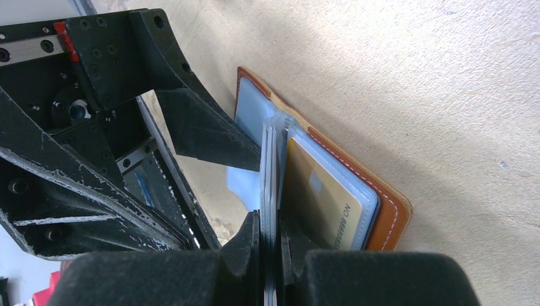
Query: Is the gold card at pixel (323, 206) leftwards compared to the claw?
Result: No
